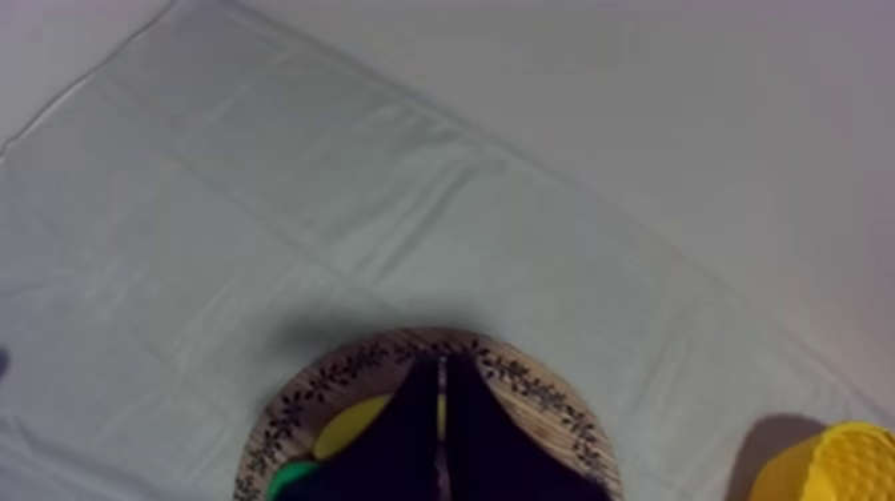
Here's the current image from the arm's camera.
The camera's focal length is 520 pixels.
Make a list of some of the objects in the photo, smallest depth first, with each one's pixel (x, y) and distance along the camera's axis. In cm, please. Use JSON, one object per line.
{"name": "yellow oval object", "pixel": [342, 429], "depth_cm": 36.0}
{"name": "yellow plastic cup", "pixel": [847, 461], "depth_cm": 36.6}
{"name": "round wooden plate", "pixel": [537, 399], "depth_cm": 40.2}
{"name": "white cloth", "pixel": [229, 201], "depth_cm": 45.8}

